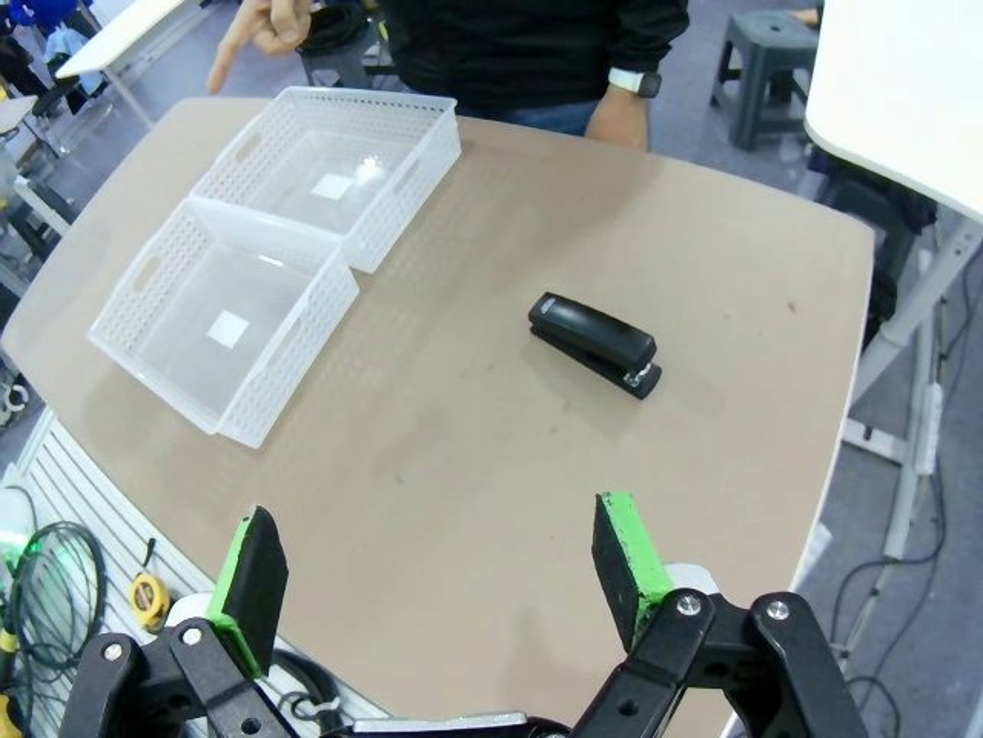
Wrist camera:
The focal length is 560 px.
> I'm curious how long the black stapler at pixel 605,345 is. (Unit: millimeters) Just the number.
118
